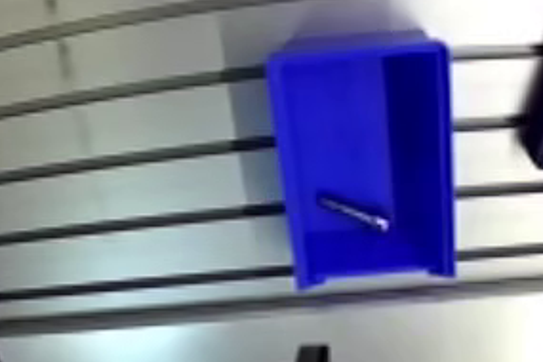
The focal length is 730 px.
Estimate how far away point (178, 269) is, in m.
0.535
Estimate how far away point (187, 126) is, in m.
0.483
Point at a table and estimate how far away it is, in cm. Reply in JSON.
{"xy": [149, 140], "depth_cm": 48.5}
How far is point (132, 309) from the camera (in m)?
0.551
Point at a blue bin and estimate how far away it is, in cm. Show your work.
Position in the image: (441, 159)
Endpoints: (278, 166), (453, 152)
Apparent span = sqrt((453 - 278)^2 + (166 - 152)^2) = 176 px
Physical span: about 10.3 cm
Distance from the camera = focal length * physical span / apparent span = 730 * 10.3 / 176 = 42.7 cm
